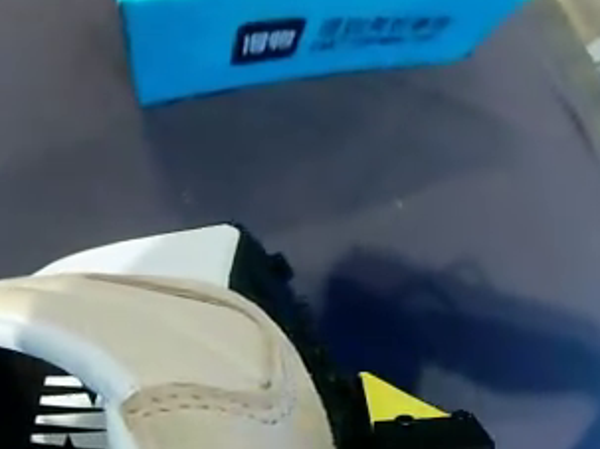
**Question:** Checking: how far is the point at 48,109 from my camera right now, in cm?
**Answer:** 32.4 cm

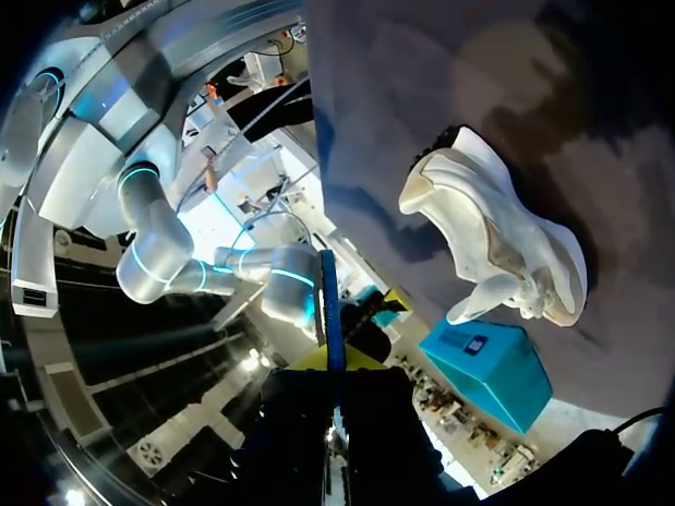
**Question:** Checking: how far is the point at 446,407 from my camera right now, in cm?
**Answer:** 484.7 cm

